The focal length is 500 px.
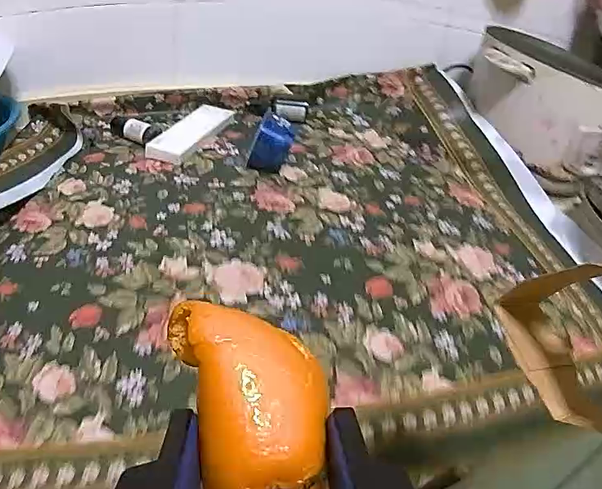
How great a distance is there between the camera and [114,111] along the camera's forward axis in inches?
26.56

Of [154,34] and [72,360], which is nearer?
[72,360]

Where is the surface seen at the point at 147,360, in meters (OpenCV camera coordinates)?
(-0.115, 0.086, 0.358)

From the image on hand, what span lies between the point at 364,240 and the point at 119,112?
1.341 feet

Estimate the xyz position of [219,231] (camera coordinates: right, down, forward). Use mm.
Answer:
(-81, -13, 497)

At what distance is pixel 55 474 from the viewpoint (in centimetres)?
26.9

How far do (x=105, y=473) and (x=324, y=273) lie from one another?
267mm

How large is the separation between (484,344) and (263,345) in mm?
365

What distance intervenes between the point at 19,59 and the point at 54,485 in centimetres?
58.2

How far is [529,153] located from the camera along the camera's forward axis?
0.65 metres

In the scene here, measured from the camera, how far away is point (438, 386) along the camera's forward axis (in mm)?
381

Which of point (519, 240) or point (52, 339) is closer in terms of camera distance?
point (52, 339)

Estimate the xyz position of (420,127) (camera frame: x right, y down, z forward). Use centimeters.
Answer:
(17.9, -17.6, 72.7)

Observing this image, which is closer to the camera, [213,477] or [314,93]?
[213,477]

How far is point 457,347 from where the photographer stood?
1.373 ft

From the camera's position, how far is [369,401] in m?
0.36

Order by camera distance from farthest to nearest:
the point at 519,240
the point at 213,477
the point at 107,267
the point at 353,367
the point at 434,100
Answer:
the point at 434,100 → the point at 519,240 → the point at 107,267 → the point at 353,367 → the point at 213,477

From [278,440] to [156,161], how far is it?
54.2 cm

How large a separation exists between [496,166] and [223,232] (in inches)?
15.89

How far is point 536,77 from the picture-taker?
59.9 cm

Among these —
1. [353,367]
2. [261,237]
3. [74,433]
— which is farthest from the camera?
[261,237]

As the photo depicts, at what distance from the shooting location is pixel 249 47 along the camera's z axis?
0.70 m

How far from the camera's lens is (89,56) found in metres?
0.63
